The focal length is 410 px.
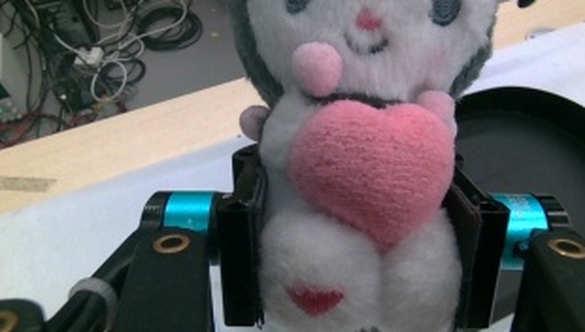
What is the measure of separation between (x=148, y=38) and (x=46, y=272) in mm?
1380

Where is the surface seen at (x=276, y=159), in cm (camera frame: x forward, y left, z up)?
(6.6, 0.3, 0.1)

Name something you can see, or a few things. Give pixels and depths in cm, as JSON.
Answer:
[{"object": "tray", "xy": [555, 165], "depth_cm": 32.6}, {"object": "plush toy", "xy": [357, 119], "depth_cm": 5.9}, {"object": "pink heart", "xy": [372, 165], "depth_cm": 5.6}]

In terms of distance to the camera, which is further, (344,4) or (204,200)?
(204,200)

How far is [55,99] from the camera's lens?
1340 millimetres

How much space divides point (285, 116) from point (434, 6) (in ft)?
0.095

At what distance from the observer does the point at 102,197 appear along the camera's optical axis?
0.313 meters

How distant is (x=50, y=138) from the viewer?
1.211ft

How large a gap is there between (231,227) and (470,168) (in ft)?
0.969

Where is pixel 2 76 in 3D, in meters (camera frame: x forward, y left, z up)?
(1.198, 0.840, 0.261)

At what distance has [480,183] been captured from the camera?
31.6 centimetres

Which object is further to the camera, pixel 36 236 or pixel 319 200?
pixel 36 236

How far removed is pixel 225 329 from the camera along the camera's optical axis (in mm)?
259

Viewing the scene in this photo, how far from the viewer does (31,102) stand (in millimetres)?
1330

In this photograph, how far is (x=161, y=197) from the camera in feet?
0.278

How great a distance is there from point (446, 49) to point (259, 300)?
2.10 inches

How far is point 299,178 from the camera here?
61 millimetres

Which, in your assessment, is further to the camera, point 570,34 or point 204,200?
point 570,34
